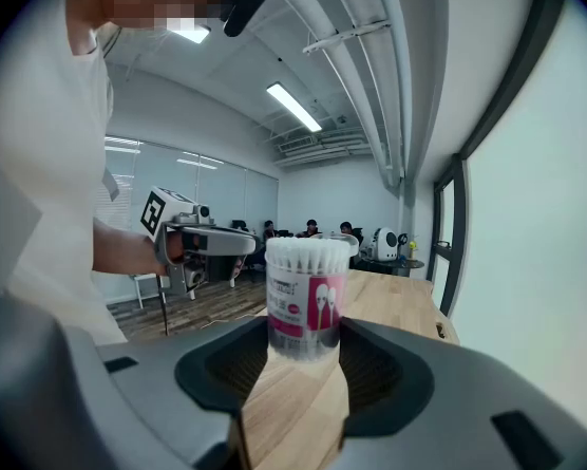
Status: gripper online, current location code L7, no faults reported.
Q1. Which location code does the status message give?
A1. The status message gives the location code L7.

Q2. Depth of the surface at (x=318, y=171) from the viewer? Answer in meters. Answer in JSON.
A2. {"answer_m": 4.0}

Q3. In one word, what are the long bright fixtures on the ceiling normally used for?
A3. Lighting

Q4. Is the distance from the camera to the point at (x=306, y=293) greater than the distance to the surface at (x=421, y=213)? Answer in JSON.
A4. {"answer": false}

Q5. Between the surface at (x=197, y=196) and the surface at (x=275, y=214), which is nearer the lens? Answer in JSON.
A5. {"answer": "surface at (x=197, y=196)"}

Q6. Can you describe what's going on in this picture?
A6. A gripper with dark pads is positioned around a clear tub with a pink and white label, above a long light wooden table. Someone in a white top stands on the left near another white and grey device with a black and white square marker. A few people can be seen at the far end of the room, with long lights and pipes overhead.

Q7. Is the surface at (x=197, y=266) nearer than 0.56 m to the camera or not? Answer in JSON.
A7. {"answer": true}

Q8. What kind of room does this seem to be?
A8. It looks like an open office or workshop with white walls, a wood-look floor and exposed pipes along the ceiling.

